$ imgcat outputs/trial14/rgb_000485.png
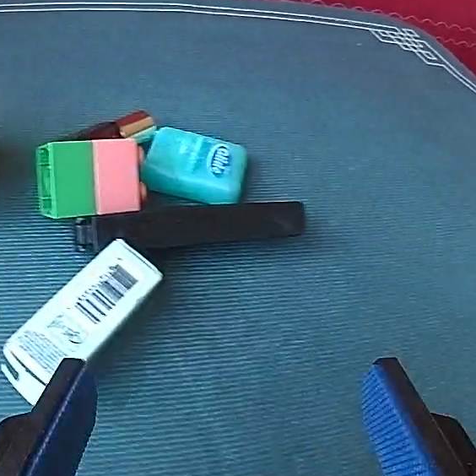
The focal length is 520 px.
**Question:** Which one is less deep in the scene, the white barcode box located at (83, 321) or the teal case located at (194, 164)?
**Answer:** Going with the white barcode box.

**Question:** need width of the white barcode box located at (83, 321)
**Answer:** The white barcode box located at (83, 321): about 2.5 cm.

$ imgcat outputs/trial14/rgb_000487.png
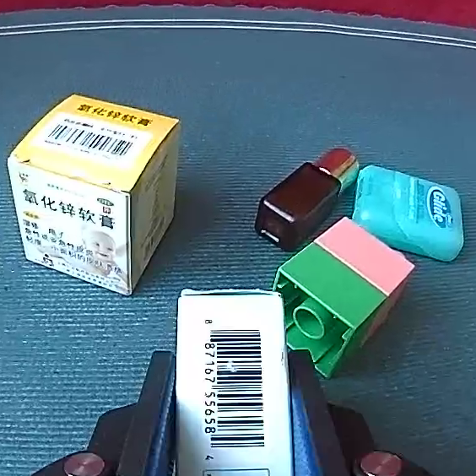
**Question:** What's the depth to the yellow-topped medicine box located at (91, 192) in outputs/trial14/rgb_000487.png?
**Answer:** I'd say 15.7 cm.

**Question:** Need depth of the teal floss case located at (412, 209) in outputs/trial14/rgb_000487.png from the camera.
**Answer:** 21.1 cm or so.

